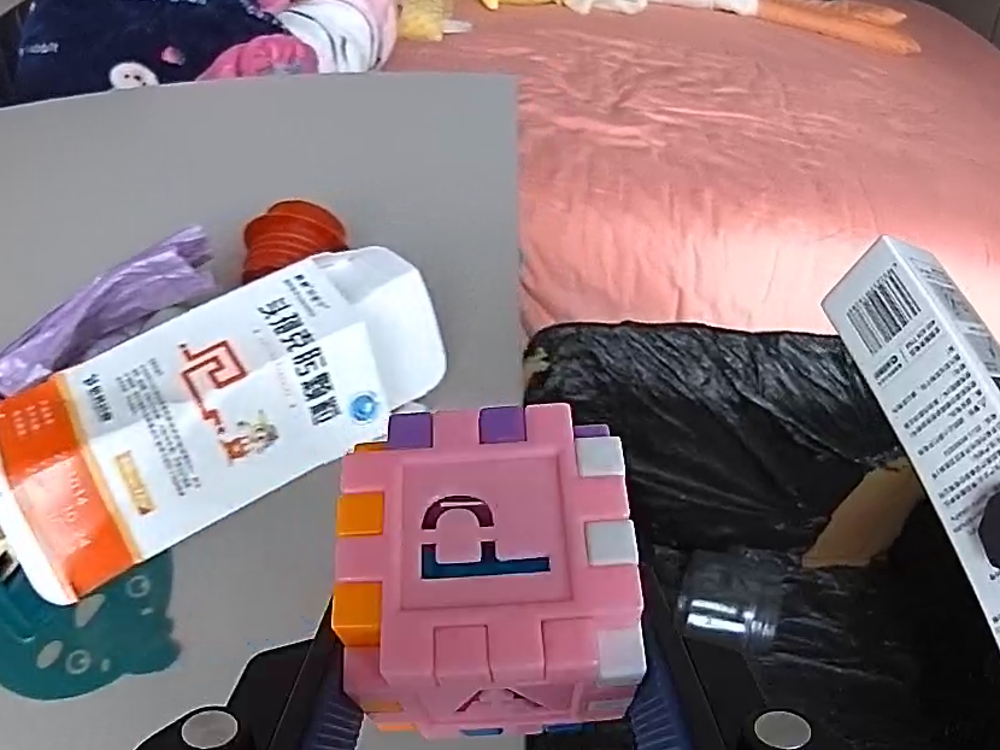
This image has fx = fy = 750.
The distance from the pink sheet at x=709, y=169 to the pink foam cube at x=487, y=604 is 98.0 centimeters.
